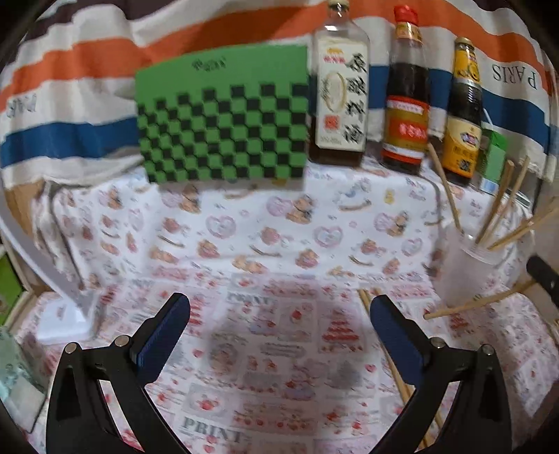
* **more distant: the spot at pixel [440, 215] or the worktop at [266, 349]:** The spot at pixel [440, 215].
* **measured depth of the spot at pixel [246, 196]:** 23.5cm.
* **the spot at pixel [259, 249] camera depth:** 27.5cm.
